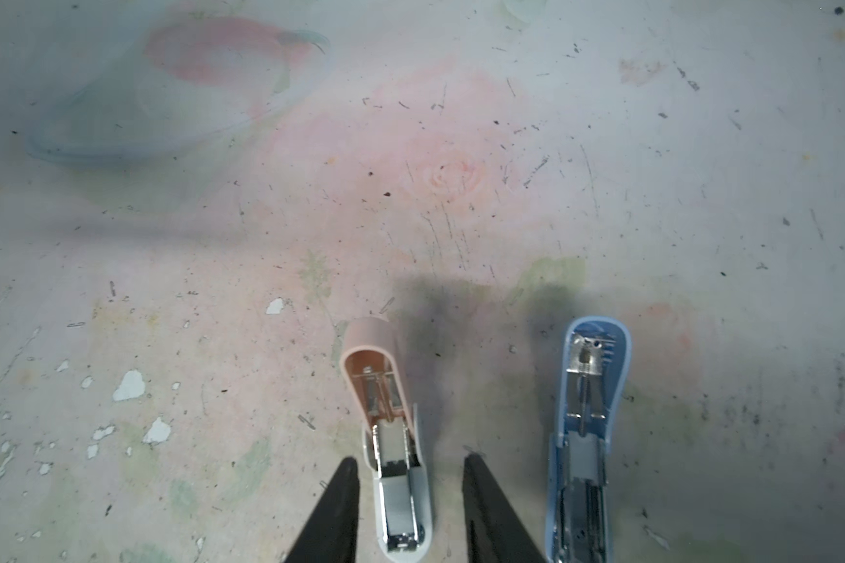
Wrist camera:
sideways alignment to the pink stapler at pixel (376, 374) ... left by 1.0 cm
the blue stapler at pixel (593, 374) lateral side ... right
